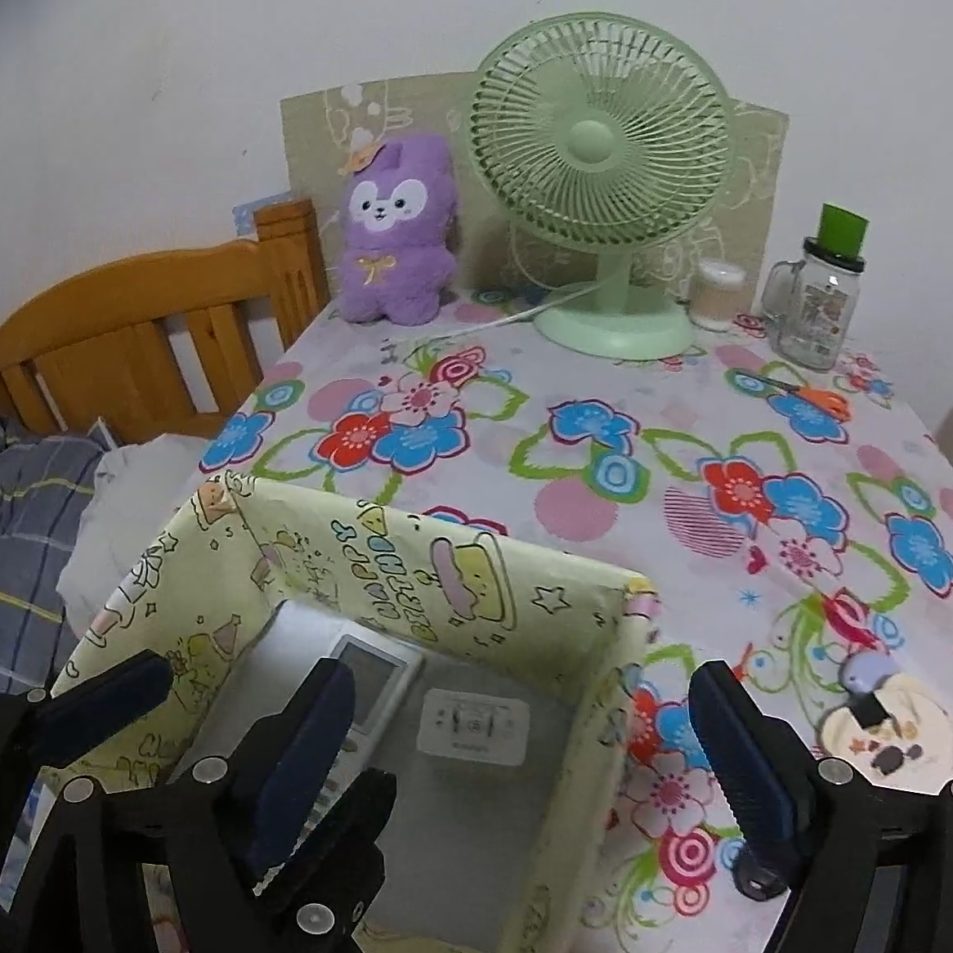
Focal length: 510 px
Which is nearest the camera out of the small white socket adapter at x=473, y=725 and the green lid at x=843, y=230?
the small white socket adapter
What distance is the white remote control at x=369, y=676 from the camera at? Roughly is fine.
0.21 m
What depth would a depth sensor at the camera report for the round beige compact at x=892, y=738? Roughly is fine.
0.19 m
quick check: the yellow cartoon-print box at x=442, y=570 or the cotton-swab tub at x=721, y=293 closer to cam?
the yellow cartoon-print box
Roughly how far is the white remote control at x=369, y=676 from the yellow cartoon-print box at x=442, y=570 in the actual scene? Roughly is fine.
0.07 m
